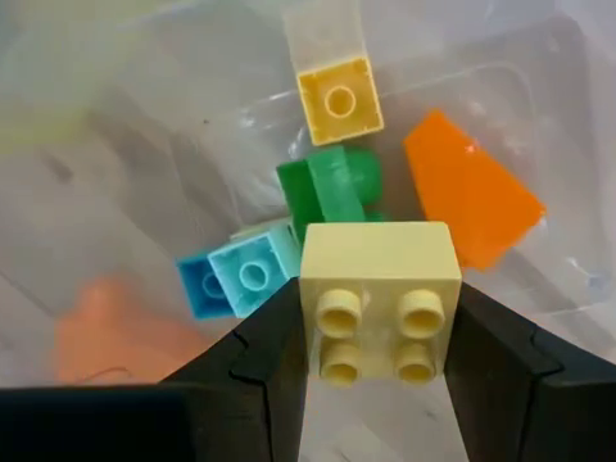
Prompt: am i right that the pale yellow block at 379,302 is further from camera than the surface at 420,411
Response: Nope

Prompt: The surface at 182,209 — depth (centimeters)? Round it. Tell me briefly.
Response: Around 23 cm.

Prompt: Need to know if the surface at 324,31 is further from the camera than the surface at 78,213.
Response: Nope

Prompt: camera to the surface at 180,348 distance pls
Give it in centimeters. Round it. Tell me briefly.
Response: Roughly 25 cm from the viewpoint.

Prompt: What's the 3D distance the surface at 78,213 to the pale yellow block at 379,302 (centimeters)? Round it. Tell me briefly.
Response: Best guess: 22 cm.

